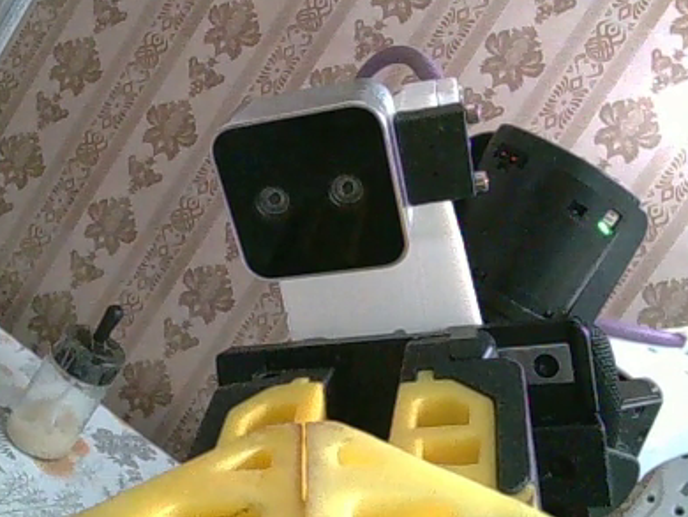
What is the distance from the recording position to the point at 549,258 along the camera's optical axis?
0.760 ft

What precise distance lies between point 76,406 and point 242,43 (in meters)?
0.427

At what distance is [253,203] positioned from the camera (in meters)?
0.166

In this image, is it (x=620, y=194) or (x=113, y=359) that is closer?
(x=620, y=194)

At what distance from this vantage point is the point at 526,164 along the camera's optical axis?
0.775ft

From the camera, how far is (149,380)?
80.8 cm

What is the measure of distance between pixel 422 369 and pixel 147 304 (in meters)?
0.694

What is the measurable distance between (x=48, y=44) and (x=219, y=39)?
0.214 meters

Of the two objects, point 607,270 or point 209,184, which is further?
point 209,184

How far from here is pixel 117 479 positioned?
65.8 centimetres

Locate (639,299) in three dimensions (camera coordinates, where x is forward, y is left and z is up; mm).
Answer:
(752, -311, -41)

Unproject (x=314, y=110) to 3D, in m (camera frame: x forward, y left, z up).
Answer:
(0.154, 0.007, 0.034)

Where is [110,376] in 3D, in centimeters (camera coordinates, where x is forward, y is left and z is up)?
(60.8, 20.9, -10.5)

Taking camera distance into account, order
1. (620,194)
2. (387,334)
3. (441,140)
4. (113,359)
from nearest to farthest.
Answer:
(441,140), (387,334), (620,194), (113,359)

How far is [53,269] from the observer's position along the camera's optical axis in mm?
809

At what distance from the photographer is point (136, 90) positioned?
78.0 cm

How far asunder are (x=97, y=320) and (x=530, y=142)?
0.682 metres

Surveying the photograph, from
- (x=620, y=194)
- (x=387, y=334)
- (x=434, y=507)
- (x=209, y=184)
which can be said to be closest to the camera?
(x=434, y=507)

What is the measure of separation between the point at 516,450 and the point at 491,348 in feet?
0.118

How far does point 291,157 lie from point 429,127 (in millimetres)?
32

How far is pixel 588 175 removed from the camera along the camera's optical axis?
0.752 feet

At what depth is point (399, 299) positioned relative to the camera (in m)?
0.176

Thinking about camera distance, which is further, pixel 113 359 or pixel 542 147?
pixel 113 359
